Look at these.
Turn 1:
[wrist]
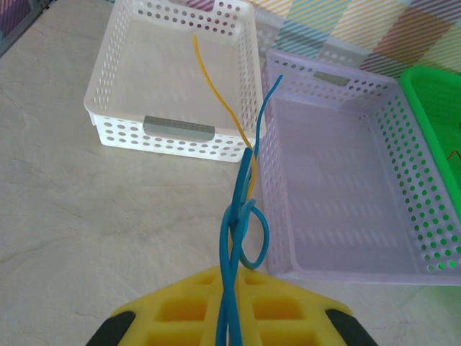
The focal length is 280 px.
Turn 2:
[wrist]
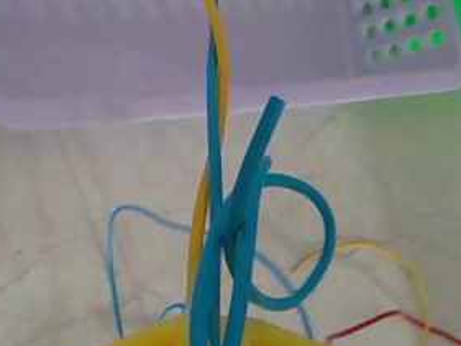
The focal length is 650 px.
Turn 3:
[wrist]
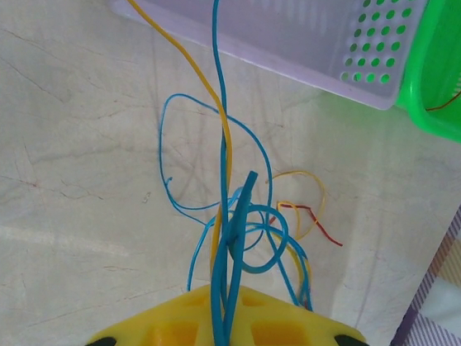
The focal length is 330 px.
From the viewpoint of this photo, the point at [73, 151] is 248 mm away.
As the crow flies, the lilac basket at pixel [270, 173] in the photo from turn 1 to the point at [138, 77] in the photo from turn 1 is 255 mm.
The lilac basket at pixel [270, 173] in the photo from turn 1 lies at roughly 373 mm from the camera.
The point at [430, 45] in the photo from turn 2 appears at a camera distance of 352 mm.
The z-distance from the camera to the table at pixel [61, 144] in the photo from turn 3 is 243 mm.
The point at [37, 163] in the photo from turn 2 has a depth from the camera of 303 mm.
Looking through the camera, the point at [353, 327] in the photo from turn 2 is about 394 mm away.
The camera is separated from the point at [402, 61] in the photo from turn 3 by 292 mm.
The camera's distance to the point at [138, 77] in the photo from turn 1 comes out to 439 mm.
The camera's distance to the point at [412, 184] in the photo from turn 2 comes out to 427 mm.
